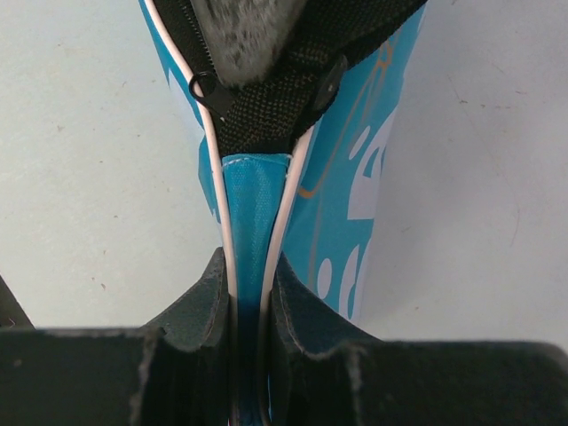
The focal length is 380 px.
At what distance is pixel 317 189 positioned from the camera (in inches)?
6.36

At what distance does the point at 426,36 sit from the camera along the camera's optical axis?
340 millimetres

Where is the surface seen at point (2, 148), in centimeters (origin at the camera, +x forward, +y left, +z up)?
(25.4, 19.9, 4.6)

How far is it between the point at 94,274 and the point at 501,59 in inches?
15.53

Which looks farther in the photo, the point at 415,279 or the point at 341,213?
the point at 415,279

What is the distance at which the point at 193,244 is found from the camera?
29.0 centimetres

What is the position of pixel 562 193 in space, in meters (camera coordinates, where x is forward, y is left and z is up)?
(0.380, -0.263, 0.019)

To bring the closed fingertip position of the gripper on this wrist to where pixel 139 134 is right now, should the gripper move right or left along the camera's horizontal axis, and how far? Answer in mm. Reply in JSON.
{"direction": "left", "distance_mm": 95}

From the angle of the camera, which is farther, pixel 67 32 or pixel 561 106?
pixel 561 106

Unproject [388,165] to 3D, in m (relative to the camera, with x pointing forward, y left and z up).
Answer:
(0.332, -0.088, 0.040)

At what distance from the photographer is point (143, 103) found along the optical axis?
0.28 m

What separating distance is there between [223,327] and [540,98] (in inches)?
16.05

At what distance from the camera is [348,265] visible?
0.23 metres

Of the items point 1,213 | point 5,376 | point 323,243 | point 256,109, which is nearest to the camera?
point 5,376

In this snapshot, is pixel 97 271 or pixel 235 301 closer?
pixel 235 301

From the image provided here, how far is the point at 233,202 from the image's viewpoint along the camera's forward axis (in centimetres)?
9.8

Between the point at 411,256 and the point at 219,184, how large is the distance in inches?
10.83

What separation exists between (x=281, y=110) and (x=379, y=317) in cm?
27.5

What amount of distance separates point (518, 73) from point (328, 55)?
35.4 cm

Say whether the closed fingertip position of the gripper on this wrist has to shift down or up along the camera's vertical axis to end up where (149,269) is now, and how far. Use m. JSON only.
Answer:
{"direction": "down", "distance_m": 0.026}

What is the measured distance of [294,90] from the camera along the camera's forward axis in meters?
0.09

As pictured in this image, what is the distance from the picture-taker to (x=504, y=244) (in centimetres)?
36.4

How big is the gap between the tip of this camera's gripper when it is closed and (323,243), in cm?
5.0

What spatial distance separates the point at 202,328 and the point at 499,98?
377 mm

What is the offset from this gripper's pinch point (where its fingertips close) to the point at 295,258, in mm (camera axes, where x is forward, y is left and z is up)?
(12, -18, -2)

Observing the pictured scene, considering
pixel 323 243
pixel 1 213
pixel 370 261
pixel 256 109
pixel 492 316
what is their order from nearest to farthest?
pixel 256 109, pixel 323 243, pixel 1 213, pixel 370 261, pixel 492 316

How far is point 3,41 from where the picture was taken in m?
0.25
